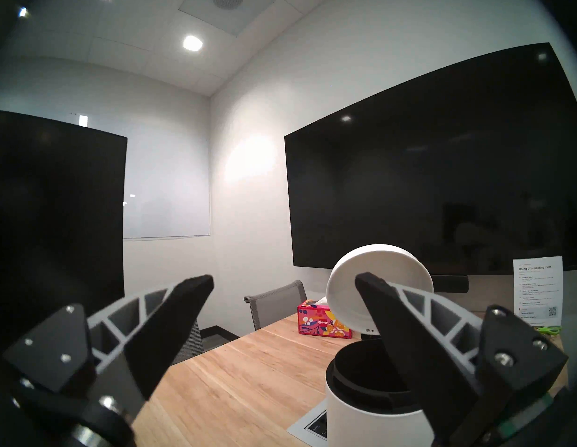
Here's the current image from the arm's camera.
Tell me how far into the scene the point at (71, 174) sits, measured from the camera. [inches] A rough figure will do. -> Approximately 9in.
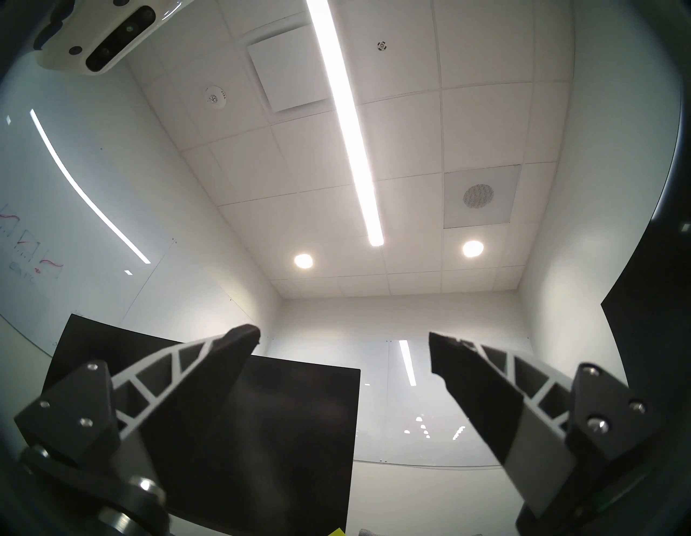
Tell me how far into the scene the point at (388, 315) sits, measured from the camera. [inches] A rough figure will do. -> Approximately 127in.
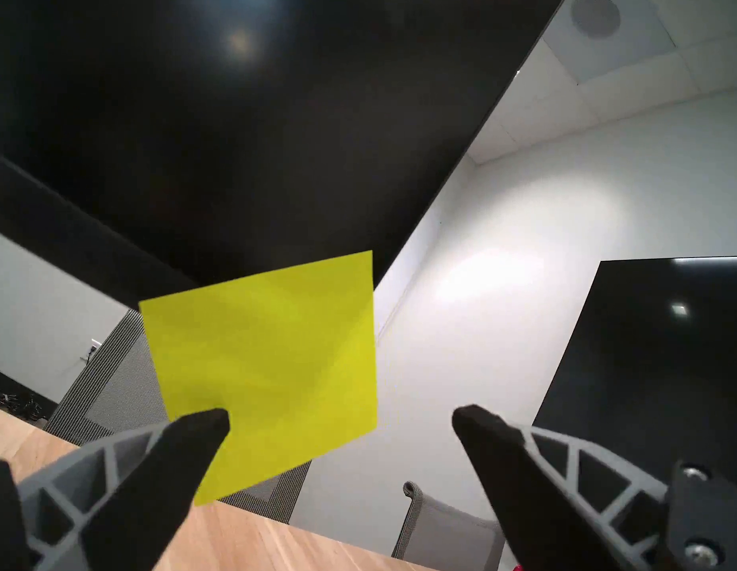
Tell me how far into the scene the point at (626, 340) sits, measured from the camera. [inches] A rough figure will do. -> Approximately 48in.
